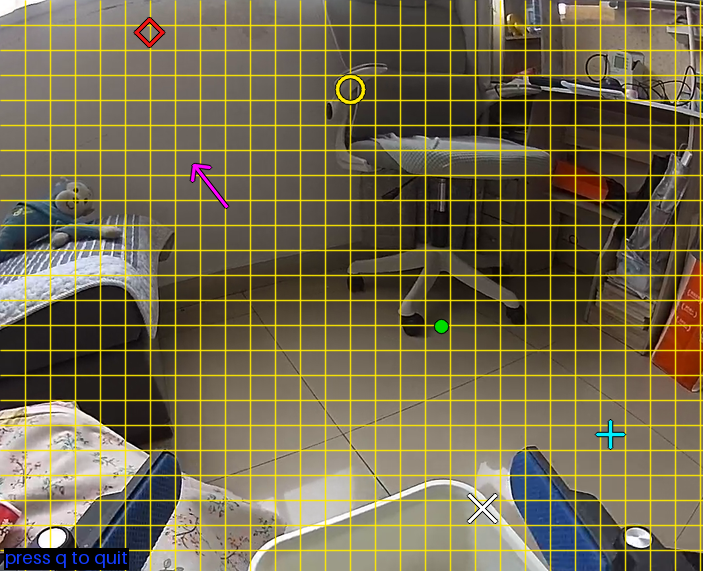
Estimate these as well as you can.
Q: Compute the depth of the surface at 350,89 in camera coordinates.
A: 1023 mm
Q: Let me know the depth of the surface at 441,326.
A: 1109 mm
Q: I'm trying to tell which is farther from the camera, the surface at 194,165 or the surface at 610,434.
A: the surface at 194,165
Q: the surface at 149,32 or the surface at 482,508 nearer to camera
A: the surface at 482,508
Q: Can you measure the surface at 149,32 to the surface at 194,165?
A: 463 mm
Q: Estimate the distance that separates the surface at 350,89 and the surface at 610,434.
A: 1055 mm
